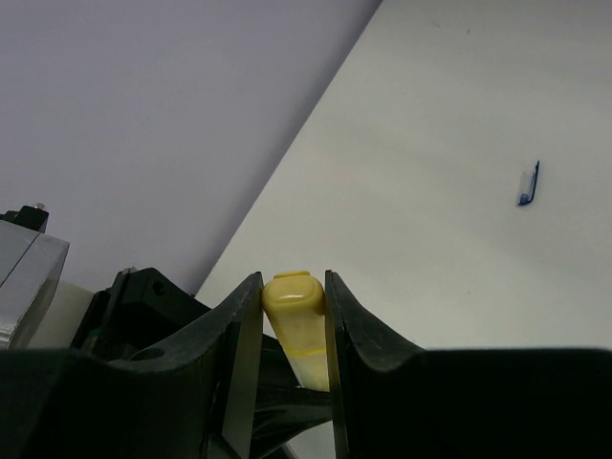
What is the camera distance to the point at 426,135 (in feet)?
1.56

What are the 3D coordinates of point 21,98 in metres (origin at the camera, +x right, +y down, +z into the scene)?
(-0.321, -0.149, 0.418)

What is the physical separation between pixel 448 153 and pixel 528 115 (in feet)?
0.29

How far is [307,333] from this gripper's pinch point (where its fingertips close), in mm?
21

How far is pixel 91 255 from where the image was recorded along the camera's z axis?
54.9cm

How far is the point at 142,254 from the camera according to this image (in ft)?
1.96

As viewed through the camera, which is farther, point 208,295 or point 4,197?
point 208,295

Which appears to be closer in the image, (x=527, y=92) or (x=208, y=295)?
(x=527, y=92)

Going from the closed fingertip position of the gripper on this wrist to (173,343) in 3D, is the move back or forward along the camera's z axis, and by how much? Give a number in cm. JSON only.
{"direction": "back", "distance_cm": 6.7}

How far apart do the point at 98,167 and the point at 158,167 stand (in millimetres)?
77

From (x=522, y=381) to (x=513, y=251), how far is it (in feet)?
1.27

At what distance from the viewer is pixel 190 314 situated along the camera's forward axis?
0.19 meters

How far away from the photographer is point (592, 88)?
37.5 centimetres

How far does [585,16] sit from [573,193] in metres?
0.20

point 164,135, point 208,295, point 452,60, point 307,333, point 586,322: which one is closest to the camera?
point 307,333

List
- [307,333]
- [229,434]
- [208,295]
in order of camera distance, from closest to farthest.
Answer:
[229,434]
[307,333]
[208,295]

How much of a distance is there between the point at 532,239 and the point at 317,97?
0.42 m

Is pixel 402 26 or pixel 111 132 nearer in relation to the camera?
pixel 111 132

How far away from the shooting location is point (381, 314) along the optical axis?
1.428ft

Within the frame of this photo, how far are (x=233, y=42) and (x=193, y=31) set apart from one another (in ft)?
0.19

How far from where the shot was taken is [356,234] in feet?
1.61

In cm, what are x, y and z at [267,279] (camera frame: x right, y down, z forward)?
(-6.0, 7.0, 56.0)

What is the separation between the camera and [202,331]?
3.51 inches

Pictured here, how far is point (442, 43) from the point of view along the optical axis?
50.5 centimetres

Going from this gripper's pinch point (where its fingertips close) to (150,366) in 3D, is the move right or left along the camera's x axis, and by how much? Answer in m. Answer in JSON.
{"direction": "left", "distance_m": 0.021}

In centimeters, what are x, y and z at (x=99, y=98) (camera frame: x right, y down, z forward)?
(-25.6, -16.4, 46.1)

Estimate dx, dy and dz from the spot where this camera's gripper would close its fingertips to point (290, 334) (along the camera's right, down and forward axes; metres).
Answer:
(-0.002, 0.021, 0.001)
